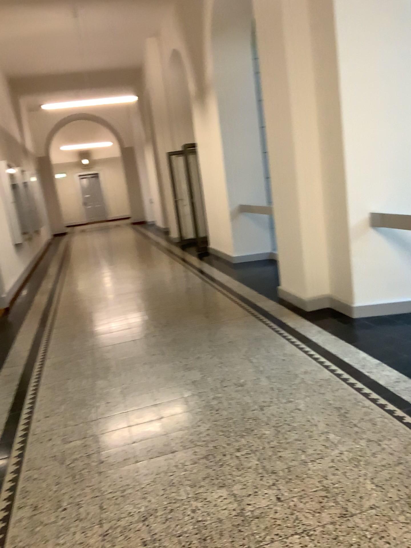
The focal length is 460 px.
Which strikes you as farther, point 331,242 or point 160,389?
point 331,242

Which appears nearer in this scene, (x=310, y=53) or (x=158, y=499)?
(x=158, y=499)

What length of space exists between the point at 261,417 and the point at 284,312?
6.68ft

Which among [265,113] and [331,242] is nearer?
[331,242]

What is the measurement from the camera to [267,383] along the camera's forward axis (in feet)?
10.5

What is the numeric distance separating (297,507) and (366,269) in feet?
8.62

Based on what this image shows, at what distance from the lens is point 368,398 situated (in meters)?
2.79

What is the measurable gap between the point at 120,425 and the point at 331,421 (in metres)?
1.29

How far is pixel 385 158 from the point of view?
3.95 meters

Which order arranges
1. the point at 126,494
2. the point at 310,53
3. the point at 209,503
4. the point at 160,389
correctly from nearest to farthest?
the point at 209,503 → the point at 126,494 → the point at 160,389 → the point at 310,53

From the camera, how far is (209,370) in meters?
3.52

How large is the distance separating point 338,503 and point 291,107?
346 centimetres

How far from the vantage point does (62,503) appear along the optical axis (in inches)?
87.9

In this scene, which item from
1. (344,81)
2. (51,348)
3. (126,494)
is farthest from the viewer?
(51,348)

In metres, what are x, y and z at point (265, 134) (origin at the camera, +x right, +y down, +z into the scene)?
(0.63, -1.47, 4.91)

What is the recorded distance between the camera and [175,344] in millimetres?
4168

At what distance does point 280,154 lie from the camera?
4621mm

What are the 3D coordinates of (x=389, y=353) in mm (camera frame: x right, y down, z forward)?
(1336, 589, 3344)

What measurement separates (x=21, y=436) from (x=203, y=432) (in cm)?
119

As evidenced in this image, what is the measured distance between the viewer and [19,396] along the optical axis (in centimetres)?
350

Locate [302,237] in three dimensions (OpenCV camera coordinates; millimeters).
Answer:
(947, -345, 4551)

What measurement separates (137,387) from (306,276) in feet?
7.03

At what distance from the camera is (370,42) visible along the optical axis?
3.79 m
